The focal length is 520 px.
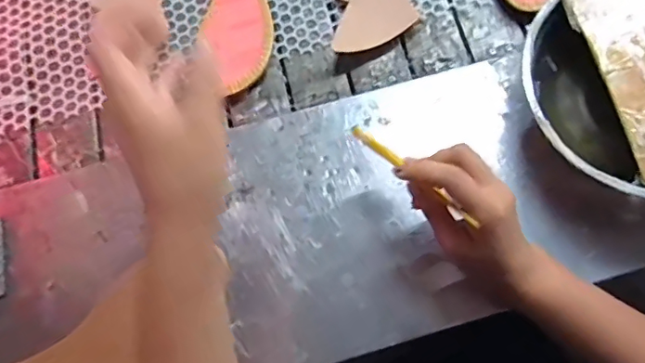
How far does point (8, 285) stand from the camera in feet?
1.654

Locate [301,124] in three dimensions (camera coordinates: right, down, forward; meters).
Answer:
(-0.017, -0.056, 0.515)

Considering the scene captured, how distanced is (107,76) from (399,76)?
1.035 feet

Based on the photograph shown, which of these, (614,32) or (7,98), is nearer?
(614,32)

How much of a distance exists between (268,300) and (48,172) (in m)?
0.274

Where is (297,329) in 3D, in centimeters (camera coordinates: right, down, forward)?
(-1.8, 12.5, 45.5)

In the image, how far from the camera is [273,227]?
487mm

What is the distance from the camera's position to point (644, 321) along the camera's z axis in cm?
39.5

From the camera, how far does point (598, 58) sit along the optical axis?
42.1 centimetres

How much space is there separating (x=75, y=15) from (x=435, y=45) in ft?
1.318

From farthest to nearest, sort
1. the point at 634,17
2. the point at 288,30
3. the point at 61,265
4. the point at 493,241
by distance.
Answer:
1. the point at 288,30
2. the point at 61,265
3. the point at 634,17
4. the point at 493,241

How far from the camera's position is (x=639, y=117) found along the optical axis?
1.300ft

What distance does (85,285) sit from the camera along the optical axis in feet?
1.639

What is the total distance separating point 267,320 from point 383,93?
9.30 inches

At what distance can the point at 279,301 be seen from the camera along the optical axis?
0.464 metres

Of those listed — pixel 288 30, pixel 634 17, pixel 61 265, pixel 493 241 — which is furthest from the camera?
pixel 288 30

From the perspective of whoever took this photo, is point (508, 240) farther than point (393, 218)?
No

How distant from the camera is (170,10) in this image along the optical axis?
0.604 metres

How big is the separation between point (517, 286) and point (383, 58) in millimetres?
284

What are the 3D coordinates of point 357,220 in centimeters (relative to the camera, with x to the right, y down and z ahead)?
(3.5, 3.5, 47.6)

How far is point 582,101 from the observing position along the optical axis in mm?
460

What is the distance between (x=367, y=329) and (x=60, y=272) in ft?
0.918

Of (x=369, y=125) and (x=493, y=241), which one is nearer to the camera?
(x=493, y=241)
